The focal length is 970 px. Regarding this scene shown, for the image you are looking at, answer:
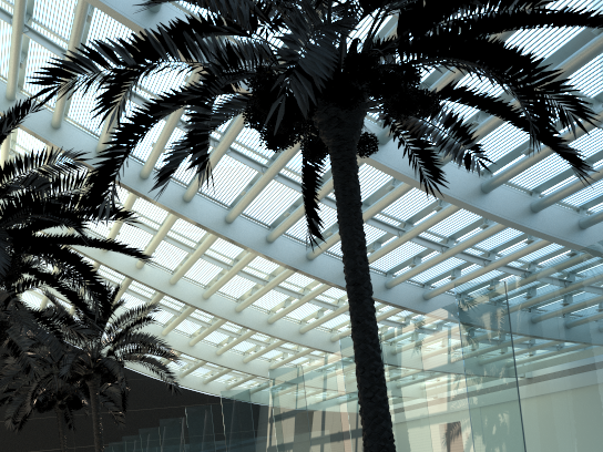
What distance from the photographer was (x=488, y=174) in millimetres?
16144

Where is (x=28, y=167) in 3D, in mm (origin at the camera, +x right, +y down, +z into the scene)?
(-3689, -738, 13793)

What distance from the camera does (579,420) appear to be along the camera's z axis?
7.48 metres

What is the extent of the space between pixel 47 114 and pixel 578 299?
1489 cm

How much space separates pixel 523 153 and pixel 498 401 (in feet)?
23.8

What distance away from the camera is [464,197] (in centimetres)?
1582

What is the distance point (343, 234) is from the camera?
349 inches

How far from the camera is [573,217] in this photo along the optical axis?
16416 millimetres

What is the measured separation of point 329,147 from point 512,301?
218cm

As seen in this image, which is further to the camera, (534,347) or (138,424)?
(138,424)

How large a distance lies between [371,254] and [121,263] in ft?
28.4

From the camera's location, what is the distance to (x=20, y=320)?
18511 millimetres

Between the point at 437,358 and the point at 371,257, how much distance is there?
10.4 m

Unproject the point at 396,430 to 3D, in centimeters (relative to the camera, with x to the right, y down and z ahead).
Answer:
(107, 229, 1076)

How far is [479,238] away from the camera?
1781 centimetres

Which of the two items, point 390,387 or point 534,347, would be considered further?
point 390,387

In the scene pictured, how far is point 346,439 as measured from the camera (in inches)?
480

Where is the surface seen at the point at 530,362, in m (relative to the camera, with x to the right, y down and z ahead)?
(1.97, 1.15, 8.17)

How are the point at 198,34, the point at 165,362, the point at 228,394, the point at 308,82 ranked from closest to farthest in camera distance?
1. the point at 308,82
2. the point at 198,34
3. the point at 228,394
4. the point at 165,362

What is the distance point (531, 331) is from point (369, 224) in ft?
34.8

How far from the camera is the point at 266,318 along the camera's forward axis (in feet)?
88.7

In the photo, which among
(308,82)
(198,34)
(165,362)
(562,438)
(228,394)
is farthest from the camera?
(165,362)

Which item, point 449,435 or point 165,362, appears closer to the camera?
point 449,435
